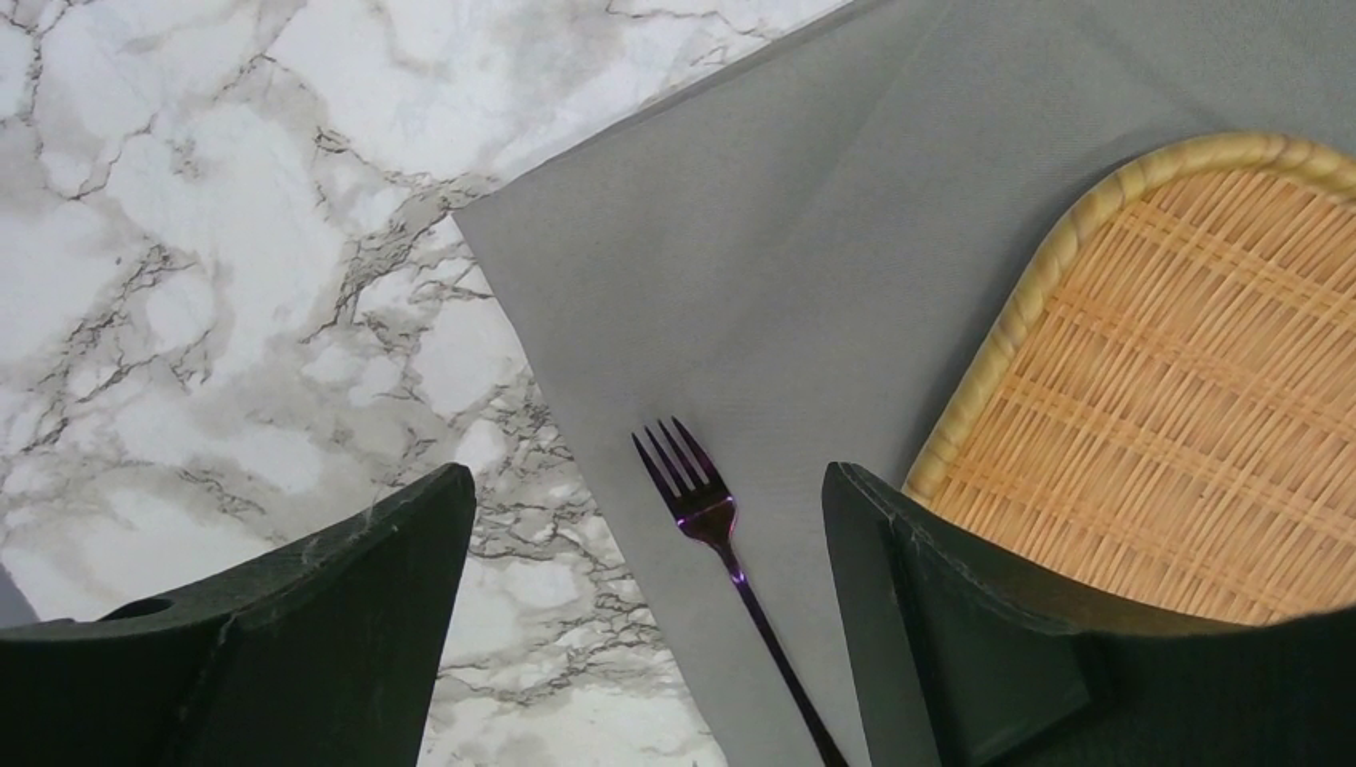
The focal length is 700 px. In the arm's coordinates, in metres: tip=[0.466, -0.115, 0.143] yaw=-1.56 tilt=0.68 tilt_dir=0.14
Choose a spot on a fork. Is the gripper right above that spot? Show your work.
Fork: pixel (699, 499)
Spot straight below the gripper: (692, 383)
Offset right in the image ~ 0.003 m
Offset up in the image ~ -0.046 m
Image right, in the arm's axes = (cos(yaw), sin(yaw)) = (cos(-1.56), sin(-1.56)) = (0.011, -1.000)
Image up, in the arm's axes = (-sin(yaw), cos(yaw)) = (1.000, 0.011)
Move = offset right * image right + offset up * image up = 0.003 * (0.011, -1.000) + (-0.046) * (1.000, 0.011) = (-0.046, -0.004) m
Goal = tip + move = (0.466, -0.115) + (-0.046, -0.004) = (0.420, -0.119) m
Distance to move = sqrt((-0.046)**2 + (-0.004)**2) = 0.046 m
Lined up (within 0.02 m)? 0.046 >= 0.02, so no
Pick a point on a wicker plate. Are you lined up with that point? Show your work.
Wicker plate: pixel (1142, 451)
Spot straight below the gripper: (692, 383)
Offset right in the image ~ 0.161 m
Offset up in the image ~ -0.021 m
Image right, in the arm's axes = (cos(yaw), sin(yaw)) = (cos(-1.56), sin(-1.56)) = (0.011, -1.000)
Image up, in the arm's axes = (-sin(yaw), cos(yaw)) = (1.000, 0.011)
Move = offset right * image right + offset up * image up = 0.161 * (0.011, -1.000) + (-0.021) * (1.000, 0.011) = (-0.019, -0.161) m
Goal = tip + move = (0.466, -0.115) + (-0.019, -0.161) = (0.447, -0.276) m
Distance to move = sqrt((-0.019)**2 + (-0.161)**2) = 0.162 m
Lined up (within 0.02 m)? 0.162 >= 0.02, so no
